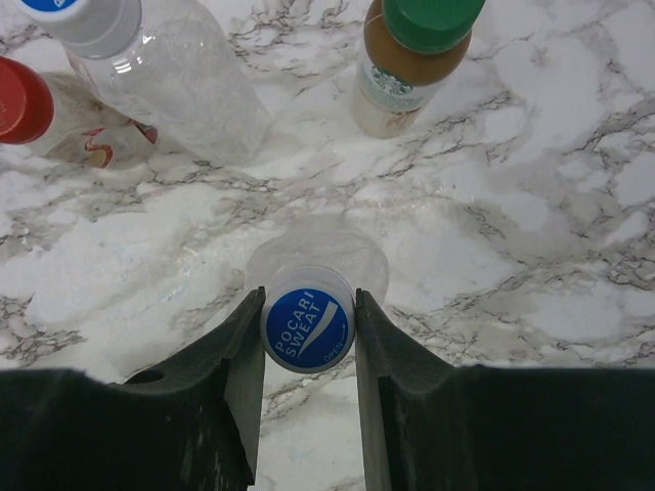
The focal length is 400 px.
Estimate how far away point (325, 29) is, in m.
0.322
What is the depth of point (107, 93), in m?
0.163
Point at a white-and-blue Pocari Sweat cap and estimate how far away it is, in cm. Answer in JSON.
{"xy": [307, 329], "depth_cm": 12.4}
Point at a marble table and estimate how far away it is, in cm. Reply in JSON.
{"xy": [532, 205], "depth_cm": 32.9}
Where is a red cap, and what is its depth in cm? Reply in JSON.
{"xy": [15, 97], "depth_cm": 18.4}
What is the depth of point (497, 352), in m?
0.336
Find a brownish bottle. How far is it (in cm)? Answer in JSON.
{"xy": [394, 92], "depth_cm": 21.4}
